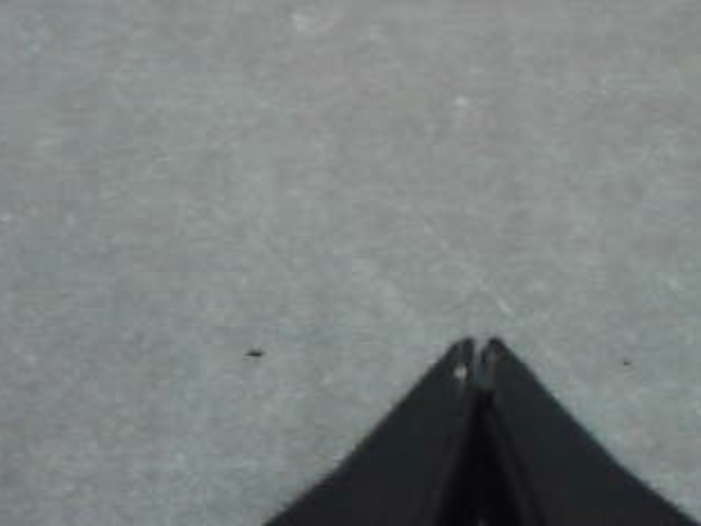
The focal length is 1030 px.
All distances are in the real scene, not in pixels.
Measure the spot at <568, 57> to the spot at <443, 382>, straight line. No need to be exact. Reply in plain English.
The distance separating the spot at <568, 57> and the spot at <443, 382> is roughly 32cm.
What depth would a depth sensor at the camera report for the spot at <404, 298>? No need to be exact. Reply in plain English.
From the lens, the spot at <404, 298> is about 30cm away.
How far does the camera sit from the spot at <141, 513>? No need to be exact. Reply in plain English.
From the lens, the spot at <141, 513> is about 25cm away.
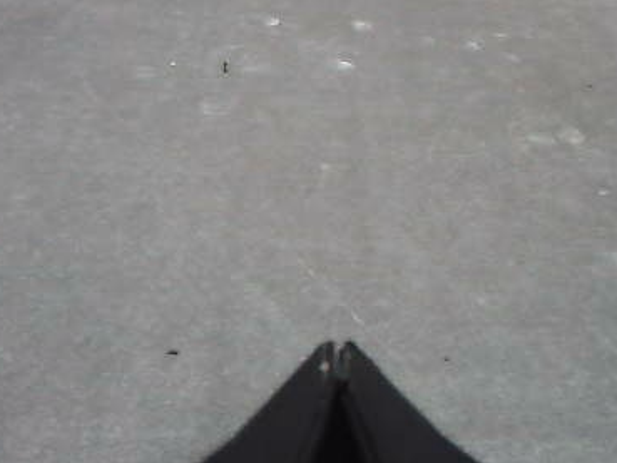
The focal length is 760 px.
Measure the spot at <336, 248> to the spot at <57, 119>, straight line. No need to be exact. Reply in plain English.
The distance separating the spot at <336, 248> and the spot at <57, 119> is roughly 18cm.
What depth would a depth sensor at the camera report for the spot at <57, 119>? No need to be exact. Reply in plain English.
From the lens, the spot at <57, 119> is about 41cm away.
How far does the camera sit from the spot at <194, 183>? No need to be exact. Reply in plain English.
From the lens, the spot at <194, 183> is about 37cm away.
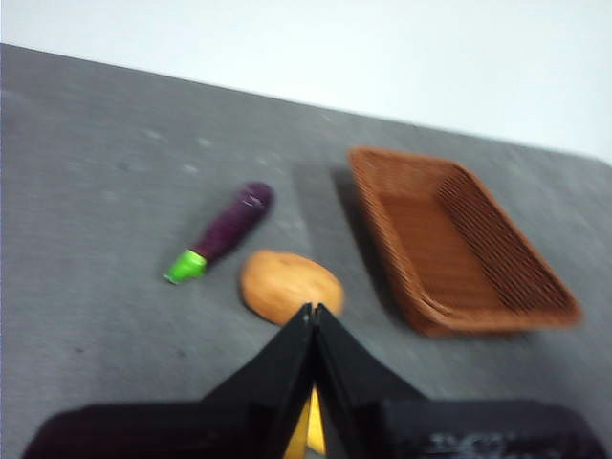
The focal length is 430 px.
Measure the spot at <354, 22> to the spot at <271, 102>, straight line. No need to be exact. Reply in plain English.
The distance separating the spot at <354, 22> and the spot at <271, 102> is roughly 19cm.
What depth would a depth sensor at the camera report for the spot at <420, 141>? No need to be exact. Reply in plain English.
From the lens, the spot at <420, 141> is about 82cm away.
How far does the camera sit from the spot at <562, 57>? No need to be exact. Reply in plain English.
From the lens, the spot at <562, 57> is about 83cm away.
